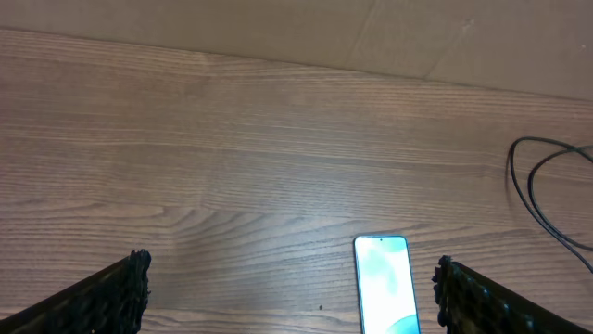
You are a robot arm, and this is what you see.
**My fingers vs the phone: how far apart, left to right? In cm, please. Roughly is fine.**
12 right

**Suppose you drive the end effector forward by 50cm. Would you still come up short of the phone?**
No

